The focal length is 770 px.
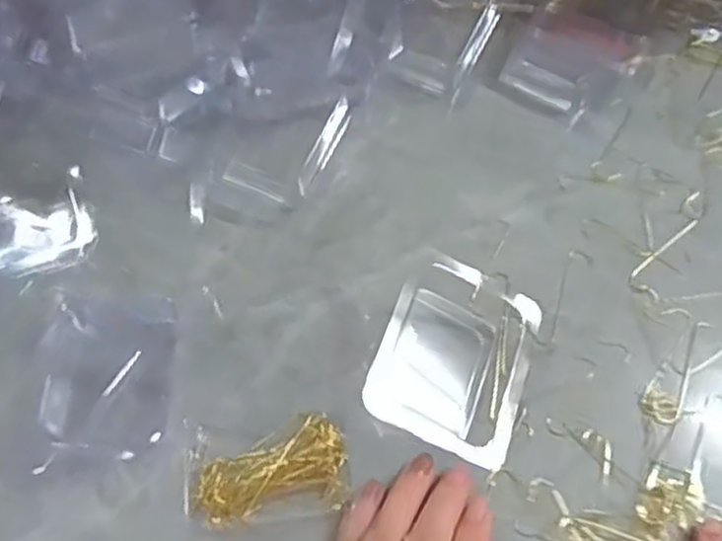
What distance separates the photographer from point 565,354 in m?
0.40

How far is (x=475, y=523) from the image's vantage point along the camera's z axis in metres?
0.34

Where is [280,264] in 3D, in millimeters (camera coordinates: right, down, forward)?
(-45, -4, 428)

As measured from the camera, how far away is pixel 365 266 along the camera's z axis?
0.43 meters

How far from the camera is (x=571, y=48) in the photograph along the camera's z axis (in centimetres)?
49.6

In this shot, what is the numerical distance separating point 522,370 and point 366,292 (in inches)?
3.66

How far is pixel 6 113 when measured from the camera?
477mm

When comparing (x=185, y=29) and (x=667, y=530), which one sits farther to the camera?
(x=185, y=29)

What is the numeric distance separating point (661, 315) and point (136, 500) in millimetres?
285

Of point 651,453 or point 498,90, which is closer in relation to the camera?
point 651,453

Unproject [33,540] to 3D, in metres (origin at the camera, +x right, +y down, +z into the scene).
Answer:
(-0.154, 0.127, 0.362)

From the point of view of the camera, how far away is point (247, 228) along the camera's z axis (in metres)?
0.44

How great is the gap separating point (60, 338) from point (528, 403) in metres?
0.24

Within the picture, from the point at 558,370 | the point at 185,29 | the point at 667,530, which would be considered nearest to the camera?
the point at 667,530

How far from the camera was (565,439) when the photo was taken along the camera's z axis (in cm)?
37.7

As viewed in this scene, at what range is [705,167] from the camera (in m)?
0.46

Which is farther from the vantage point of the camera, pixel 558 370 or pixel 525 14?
pixel 525 14

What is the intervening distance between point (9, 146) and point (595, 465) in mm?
387

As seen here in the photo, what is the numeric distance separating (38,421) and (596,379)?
280 millimetres

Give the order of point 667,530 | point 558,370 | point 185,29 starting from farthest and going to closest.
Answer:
1. point 185,29
2. point 558,370
3. point 667,530

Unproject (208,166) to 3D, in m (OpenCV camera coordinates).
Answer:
(-0.095, -0.065, 0.479)

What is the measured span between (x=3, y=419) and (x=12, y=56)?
8.87 inches

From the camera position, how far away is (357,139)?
47.5 centimetres
